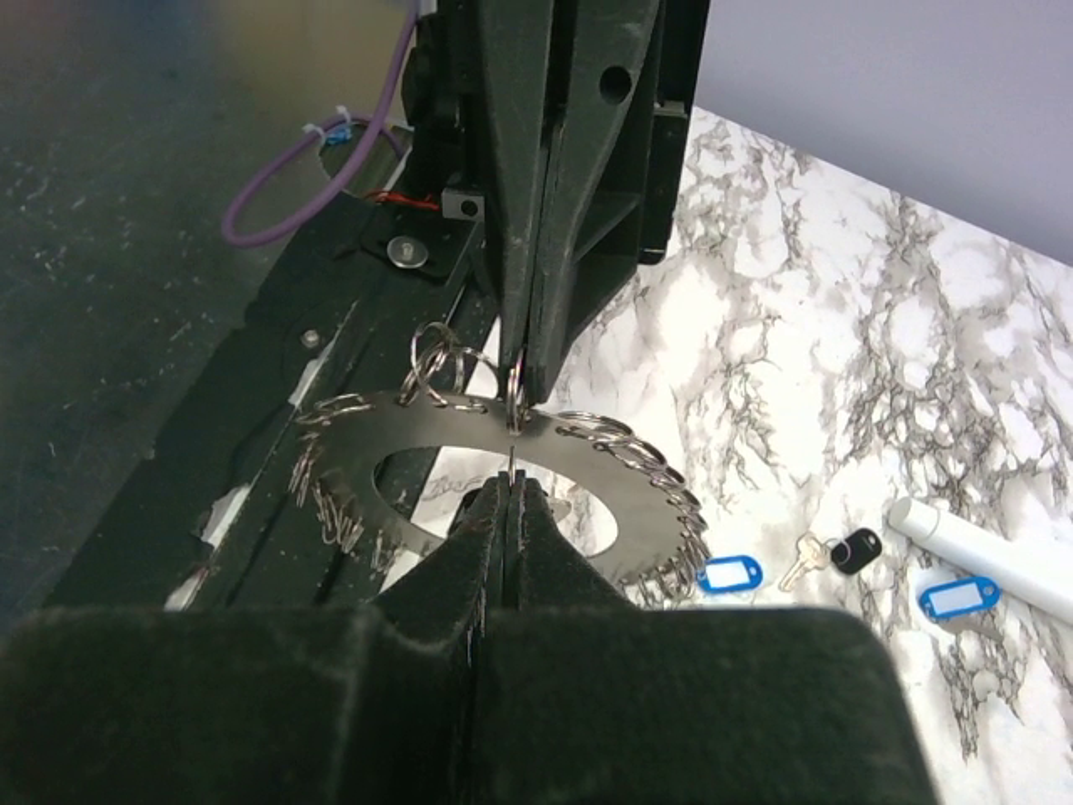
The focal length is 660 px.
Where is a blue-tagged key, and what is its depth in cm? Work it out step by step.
Pixel: (974, 594)
Endpoints: (922, 607), (998, 588)
Span in pixels = sqrt((998 - 922)^2 + (607 - 588)^2) = 78 px
Actual span: about 5.0 cm
Depth = focal length * actual span / span in pixels = 660 * 5.0 / 78 = 42.3 cm
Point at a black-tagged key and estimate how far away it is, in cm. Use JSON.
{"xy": [850, 554], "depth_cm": 45.4}
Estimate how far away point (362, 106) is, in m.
0.56
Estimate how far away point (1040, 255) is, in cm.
70.7
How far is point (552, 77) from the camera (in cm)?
16.7
